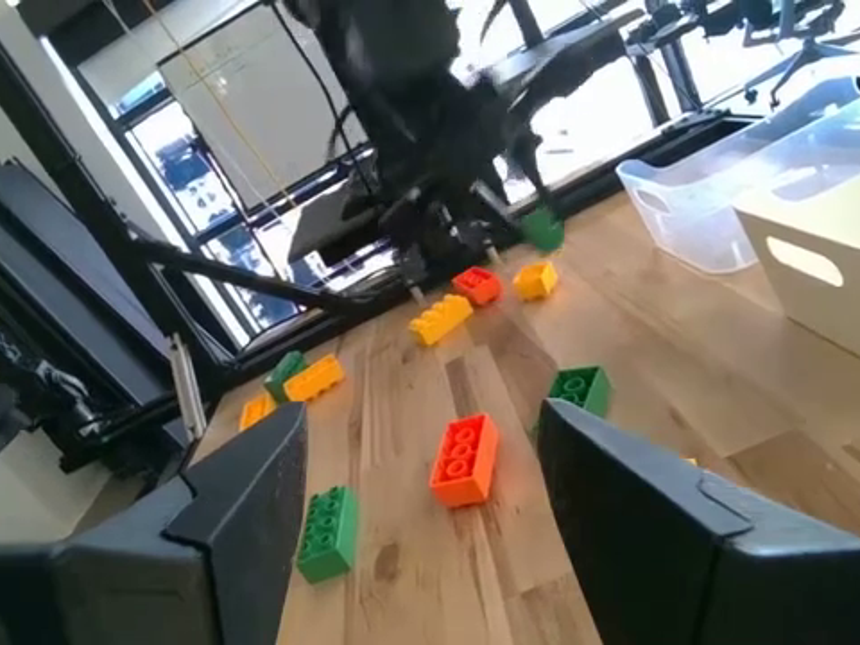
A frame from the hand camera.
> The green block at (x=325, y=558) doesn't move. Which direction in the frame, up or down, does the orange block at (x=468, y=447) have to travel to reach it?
Down.
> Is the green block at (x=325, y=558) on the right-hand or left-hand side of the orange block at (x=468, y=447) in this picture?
Left.
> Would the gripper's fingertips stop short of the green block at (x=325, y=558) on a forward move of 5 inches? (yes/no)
Yes.
